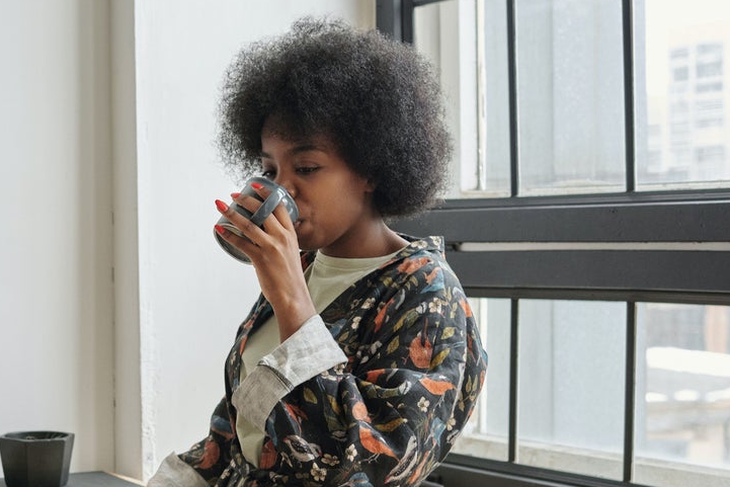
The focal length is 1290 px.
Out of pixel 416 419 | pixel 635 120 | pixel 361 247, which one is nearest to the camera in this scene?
pixel 416 419

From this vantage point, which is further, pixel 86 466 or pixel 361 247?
pixel 86 466

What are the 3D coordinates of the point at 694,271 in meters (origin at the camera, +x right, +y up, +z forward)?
(0.57, -0.05, 2.35)

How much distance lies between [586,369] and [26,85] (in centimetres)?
129

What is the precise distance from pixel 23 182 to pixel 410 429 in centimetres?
123

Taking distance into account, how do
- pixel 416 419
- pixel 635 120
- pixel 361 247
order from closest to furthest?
pixel 416 419, pixel 361 247, pixel 635 120

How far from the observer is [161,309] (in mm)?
2759

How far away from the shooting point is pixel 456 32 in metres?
2.97

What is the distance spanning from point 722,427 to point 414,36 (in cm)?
119

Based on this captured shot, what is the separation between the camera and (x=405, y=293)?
195 centimetres

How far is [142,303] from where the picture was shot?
271cm

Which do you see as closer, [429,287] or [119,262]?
[429,287]

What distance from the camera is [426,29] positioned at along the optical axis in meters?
3.05

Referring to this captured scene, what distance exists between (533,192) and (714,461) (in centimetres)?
68

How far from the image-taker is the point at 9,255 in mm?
2633

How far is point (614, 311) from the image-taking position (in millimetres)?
2567

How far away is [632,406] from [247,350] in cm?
83

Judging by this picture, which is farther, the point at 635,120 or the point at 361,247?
the point at 635,120

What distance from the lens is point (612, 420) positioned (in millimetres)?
2585

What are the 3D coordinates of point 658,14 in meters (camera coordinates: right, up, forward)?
(0.54, 0.42, 2.50)

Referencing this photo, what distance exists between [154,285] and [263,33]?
643 millimetres

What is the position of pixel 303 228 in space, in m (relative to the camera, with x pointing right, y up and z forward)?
(-0.10, 0.02, 2.04)

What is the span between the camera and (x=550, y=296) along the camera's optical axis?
8.72 ft
